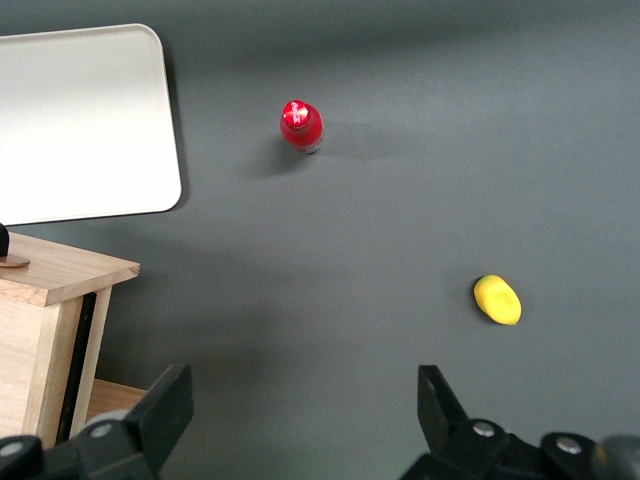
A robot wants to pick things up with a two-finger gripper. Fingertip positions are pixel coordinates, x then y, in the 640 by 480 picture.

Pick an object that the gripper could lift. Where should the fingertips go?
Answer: [[273, 124], [325, 122]]

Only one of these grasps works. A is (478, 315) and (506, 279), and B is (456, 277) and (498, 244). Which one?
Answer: A

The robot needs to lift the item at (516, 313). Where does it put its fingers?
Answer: [[476, 313], [511, 284]]

